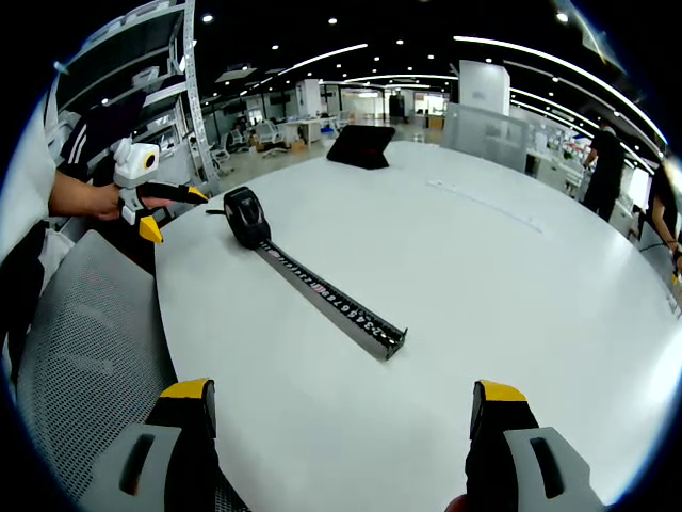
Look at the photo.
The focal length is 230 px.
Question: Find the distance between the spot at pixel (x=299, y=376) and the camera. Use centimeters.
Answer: roughly 17.3 cm

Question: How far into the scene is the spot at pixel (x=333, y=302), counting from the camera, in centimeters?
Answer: roughly 22.0 cm

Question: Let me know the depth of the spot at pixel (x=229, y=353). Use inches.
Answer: roughly 7.4 in

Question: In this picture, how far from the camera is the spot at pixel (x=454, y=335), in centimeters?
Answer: roughly 19.1 cm

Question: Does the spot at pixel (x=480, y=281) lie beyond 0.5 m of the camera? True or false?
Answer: false

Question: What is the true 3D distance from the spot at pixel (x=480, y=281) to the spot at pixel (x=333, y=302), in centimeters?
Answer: roughly 17.8 cm

